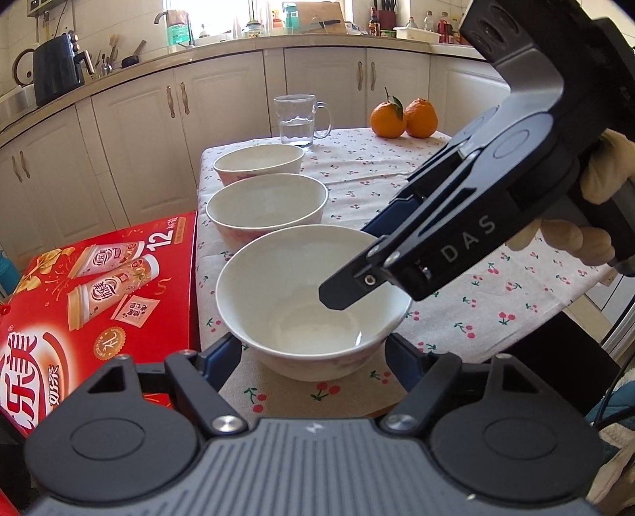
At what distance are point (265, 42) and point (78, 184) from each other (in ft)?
3.31

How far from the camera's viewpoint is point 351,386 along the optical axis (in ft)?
0.54

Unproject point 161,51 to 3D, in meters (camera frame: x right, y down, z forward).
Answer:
(-0.819, -1.156, 1.110)

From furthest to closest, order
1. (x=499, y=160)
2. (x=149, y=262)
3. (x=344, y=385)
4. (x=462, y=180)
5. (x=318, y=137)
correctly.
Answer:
(x=318, y=137) > (x=149, y=262) > (x=344, y=385) > (x=462, y=180) > (x=499, y=160)

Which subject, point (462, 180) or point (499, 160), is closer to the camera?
point (499, 160)

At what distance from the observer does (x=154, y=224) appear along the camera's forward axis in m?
0.39

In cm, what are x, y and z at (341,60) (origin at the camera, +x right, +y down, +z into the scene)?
(11.6, -90.1, 106.3)

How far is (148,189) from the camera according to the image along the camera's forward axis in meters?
1.14

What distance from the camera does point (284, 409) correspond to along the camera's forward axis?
0.511 feet

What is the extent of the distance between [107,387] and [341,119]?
1393 millimetres

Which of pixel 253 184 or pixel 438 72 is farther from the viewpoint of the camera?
pixel 438 72

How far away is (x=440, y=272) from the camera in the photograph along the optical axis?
3.70 inches

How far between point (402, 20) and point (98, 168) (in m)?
1.79

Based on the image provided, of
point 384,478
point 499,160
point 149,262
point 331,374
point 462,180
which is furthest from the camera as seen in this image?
point 149,262

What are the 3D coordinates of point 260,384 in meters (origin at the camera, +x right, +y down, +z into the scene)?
(-0.033, 0.072, 0.170)

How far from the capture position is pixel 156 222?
1.272ft

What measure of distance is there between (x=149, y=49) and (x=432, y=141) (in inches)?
60.35

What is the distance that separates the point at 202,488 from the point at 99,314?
0.30m

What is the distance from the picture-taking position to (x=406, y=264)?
0.10m

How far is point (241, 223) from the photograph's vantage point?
276mm

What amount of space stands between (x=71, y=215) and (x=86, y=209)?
0.328 feet

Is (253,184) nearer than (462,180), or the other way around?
(462,180)

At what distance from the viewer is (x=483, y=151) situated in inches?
4.12
